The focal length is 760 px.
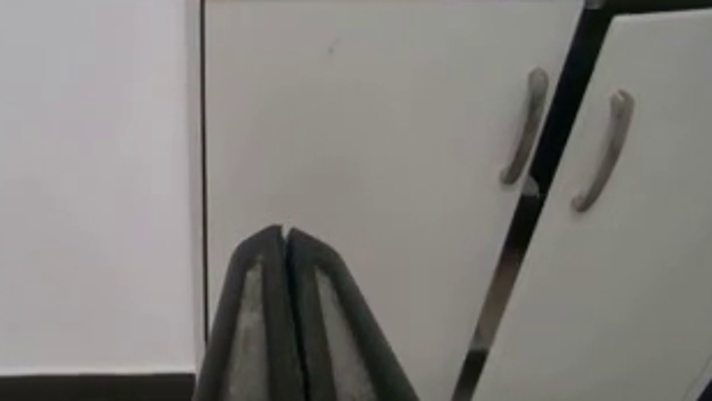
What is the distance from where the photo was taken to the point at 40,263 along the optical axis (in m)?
0.845

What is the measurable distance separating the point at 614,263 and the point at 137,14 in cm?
46.2

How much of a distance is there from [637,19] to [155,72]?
0.429 m

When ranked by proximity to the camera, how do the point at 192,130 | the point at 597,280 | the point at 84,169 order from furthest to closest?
the point at 84,169, the point at 597,280, the point at 192,130

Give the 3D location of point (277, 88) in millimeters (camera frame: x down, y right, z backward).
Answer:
(-66, -50, -464)

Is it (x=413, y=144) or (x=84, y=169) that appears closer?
(x=413, y=144)

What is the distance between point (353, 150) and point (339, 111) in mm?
32

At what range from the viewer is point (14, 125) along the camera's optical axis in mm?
735

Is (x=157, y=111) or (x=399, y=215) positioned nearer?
(x=399, y=215)

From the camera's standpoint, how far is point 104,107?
0.742m

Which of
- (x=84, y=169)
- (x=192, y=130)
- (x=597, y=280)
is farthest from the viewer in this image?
(x=84, y=169)

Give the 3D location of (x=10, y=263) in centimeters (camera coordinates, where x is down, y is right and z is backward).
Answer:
(7.2, -40.8, -83.7)

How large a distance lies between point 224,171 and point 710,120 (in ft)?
1.062

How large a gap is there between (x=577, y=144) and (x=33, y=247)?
597 mm

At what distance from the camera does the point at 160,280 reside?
2.933 feet

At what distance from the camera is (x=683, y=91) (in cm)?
53.6

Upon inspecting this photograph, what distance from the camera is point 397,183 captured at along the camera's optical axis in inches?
20.93

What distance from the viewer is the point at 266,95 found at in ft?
1.526

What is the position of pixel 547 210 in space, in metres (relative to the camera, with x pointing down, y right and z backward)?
(0.009, 0.133, -0.578)

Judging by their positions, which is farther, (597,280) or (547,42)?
(597,280)

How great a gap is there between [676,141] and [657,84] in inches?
2.11

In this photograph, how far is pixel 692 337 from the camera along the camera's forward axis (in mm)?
703

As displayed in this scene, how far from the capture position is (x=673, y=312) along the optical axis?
67.6 cm
